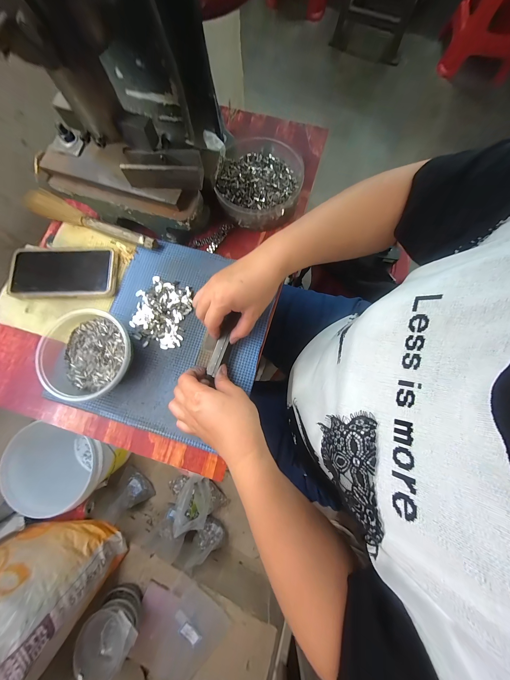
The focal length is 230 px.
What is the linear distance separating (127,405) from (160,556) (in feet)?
2.436

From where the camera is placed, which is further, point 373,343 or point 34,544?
point 34,544

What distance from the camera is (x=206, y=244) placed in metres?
0.372

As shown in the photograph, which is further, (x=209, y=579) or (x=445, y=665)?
(x=209, y=579)

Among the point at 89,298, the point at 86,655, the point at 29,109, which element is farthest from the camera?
the point at 86,655

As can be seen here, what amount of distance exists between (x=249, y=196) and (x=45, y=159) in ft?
0.903

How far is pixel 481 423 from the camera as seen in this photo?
153 mm

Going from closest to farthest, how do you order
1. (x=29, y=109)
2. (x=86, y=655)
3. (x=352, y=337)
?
(x=352, y=337) → (x=29, y=109) → (x=86, y=655)

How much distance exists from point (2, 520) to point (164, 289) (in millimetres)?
963

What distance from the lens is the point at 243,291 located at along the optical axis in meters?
0.268

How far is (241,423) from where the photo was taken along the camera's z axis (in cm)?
24.8

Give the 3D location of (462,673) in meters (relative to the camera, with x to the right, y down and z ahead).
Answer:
(0.112, 0.181, 0.126)

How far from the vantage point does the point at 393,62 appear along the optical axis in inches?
56.93

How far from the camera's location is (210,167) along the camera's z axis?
31.9cm

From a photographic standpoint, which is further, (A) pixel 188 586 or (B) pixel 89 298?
(A) pixel 188 586

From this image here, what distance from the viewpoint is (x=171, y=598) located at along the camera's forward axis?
0.709 meters

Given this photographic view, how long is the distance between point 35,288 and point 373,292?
67.8 cm

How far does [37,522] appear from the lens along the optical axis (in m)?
0.643

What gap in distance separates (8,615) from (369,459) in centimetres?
83.9

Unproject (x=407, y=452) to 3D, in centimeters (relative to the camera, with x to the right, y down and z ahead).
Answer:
(11.3, 8.4, 17.3)

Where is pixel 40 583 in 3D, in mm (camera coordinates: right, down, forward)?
(-504, 571, 546)

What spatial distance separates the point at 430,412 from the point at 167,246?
0.388 meters

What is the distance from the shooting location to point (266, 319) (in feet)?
1.116
